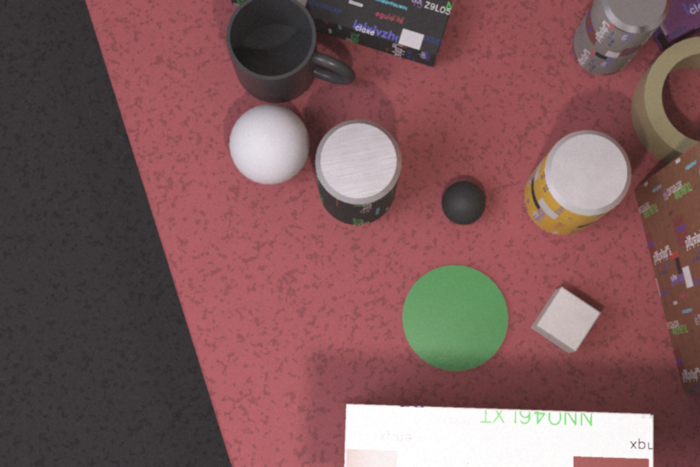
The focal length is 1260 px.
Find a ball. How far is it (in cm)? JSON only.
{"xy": [269, 144], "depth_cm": 101.4}
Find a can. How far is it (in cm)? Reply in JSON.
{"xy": [615, 33], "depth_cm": 97.4}
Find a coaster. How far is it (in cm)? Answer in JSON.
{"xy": [455, 317], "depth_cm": 105.8}
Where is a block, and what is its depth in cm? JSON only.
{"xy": [565, 319], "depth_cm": 102.5}
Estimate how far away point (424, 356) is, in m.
1.054
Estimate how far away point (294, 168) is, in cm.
103.3
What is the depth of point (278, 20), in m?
1.080
